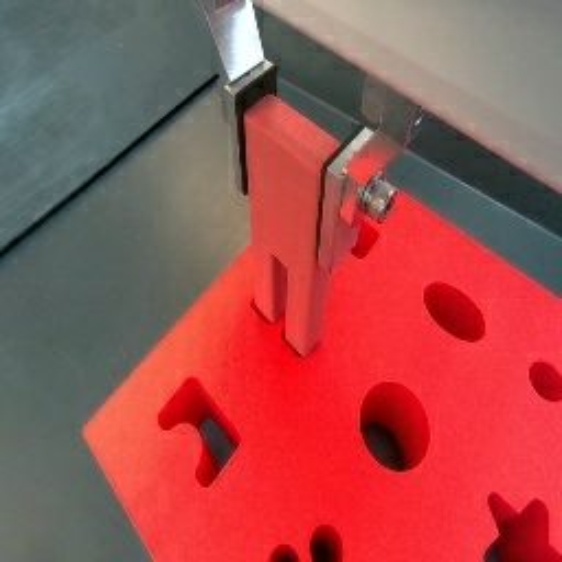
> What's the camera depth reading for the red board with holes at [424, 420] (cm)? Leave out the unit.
17.9
